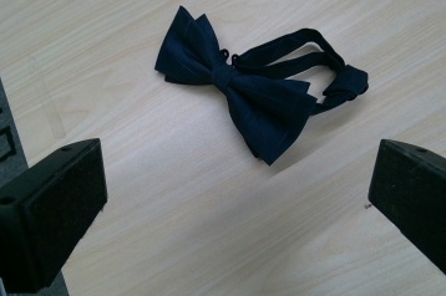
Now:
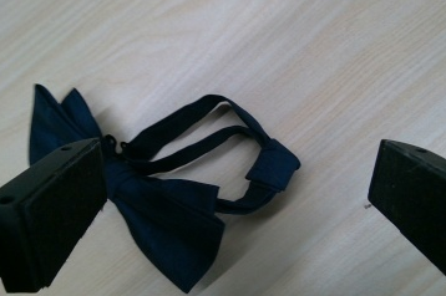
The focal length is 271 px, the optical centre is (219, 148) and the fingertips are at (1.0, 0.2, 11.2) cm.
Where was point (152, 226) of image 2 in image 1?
[252, 109]
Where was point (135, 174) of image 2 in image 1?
[244, 73]
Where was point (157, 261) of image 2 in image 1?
[249, 137]
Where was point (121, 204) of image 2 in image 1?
[231, 92]
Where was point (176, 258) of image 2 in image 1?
[267, 134]
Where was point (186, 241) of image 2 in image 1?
[277, 122]
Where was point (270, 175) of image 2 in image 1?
[347, 84]
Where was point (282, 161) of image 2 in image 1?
[357, 76]
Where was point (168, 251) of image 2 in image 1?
[262, 129]
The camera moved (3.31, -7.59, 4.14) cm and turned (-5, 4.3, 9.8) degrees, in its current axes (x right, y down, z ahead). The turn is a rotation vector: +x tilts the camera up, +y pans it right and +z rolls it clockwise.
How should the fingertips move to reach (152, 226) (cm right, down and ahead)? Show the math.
Match in image 1: (252, 109)
Lens distortion: small
Without the rotation = (252, 109) rotated by (5, -4.3, -9.8) degrees = (223, 81)
Disparity in y = 81 - 226 = -145 px
Pixels from centre = 81 - 148 = -67 px
Depth = (focal length · move down - pixels from centre · move ahead) / disparity = (271 · (-7.59) - (-67) · 4.14) / (-145) = (-2056.89 - (-277.38)) / (-145) = -1779.51 / (-145) = 12.3 cm
Right of the camera = (x - centre x) · depth / focal length = (152 - 219) · 12.3 / 271 = -3.0 cm
Down from the camera = (y - centre y) · depth / focal length = (226 - 148) · 12.3 / 271 = 3.5 cm
From the fingertips = (right, down, depth) - fingertips = (-3.0, 3.5, 12.3) - (1.0, 0.2, 11.2) = (-4.0, 3.3, 1.1) cm
Would closing now pinch that exact spot? no
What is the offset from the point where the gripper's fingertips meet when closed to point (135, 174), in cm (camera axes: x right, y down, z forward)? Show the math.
Match in image 1: (244, 73)
Lens distortion: small
Without the rotation = (244, 73) rotated by (5, -4.3, -9.8) degrees = (209, 46)
Disparity in y = 46 - 174 = -128 px
Pixels from centre = 46 - 148 = -102 px
Depth = (focal length · move down - pixels from centre · move ahead) / disparity = (271 · (-7.59) - (-102) · 4.14) / (-128) = (-2056.89 - (-422.28)) / (-128) = -1634.61 / (-128) = 12.8 cm
Right of the camera = (x - centre x) · depth / focal length = (135 - 219) · 12.8 / 271 = -4.0 cm
Down from the camera = (y - centre y) · depth / focal length = (174 - 148) · 12.8 / 271 = 1.2 cm
From the fingertips = (right, down, depth) - fingertips = (-4.0, 1.2, 12.8) - (1.0, 0.2, 11.2) = (-5.0, 1.0, 1.6) cm
Would closing now pinch that exact spot? maybe
